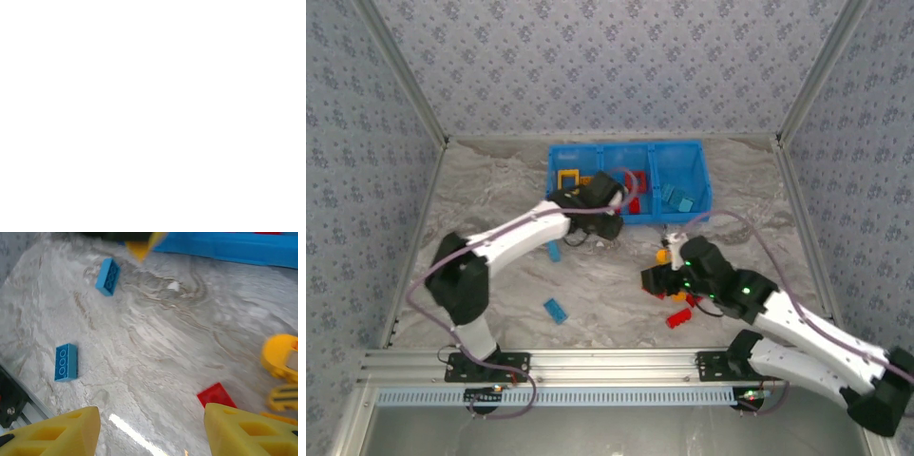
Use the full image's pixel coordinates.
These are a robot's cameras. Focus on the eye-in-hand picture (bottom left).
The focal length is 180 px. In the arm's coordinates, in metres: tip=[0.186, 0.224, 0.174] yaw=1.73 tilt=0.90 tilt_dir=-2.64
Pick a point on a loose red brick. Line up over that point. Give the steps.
Loose red brick: at (216, 395)
Where the gripper would land: (199, 415)
Error right in the image: about 0.025 m
Error up in the image: about 0.020 m
Image right, in the arm's axes = (cos(yaw), sin(yaw)) = (cos(1.73), sin(1.73)) = (-0.159, 0.987)
Image up, in the arm's axes = (-sin(yaw), cos(yaw)) = (-0.987, -0.159)
Move = error right * image right + error up * image up = 0.025 * (-0.159, 0.987) + 0.020 * (-0.987, -0.159) = (-0.024, 0.021) m
Target = tip + move = (0.186, 0.224) + (-0.024, 0.021) = (0.162, 0.245) m
Distance to move = sqrt((-0.024)^2 + 0.021^2) = 0.032 m
Lined up already (within 0.02 m)? 0.032 >= 0.02, so no
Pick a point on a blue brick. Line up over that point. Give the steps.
Blue brick: at (65, 362)
Where the gripper would land: (199, 415)
Error right in the image: about -0.216 m
Error up in the image: about 0.089 m
Image right, in the arm's axes = (cos(yaw), sin(yaw)) = (cos(1.73), sin(1.73)) = (-0.159, 0.987)
Image up, in the arm's axes = (-sin(yaw), cos(yaw)) = (-0.987, -0.159)
Move = error right * image right + error up * image up = -0.216 * (-0.159, 0.987) + 0.089 * (-0.987, -0.159) = (-0.053, -0.227) m
Target = tip + move = (0.186, 0.224) + (-0.053, -0.227) = (0.133, -0.003) m
Distance to move = sqrt((-0.053)^2 + (-0.227)^2) = 0.233 m
Lined up already (within 0.02 m)? 0.233 >= 0.02, so no
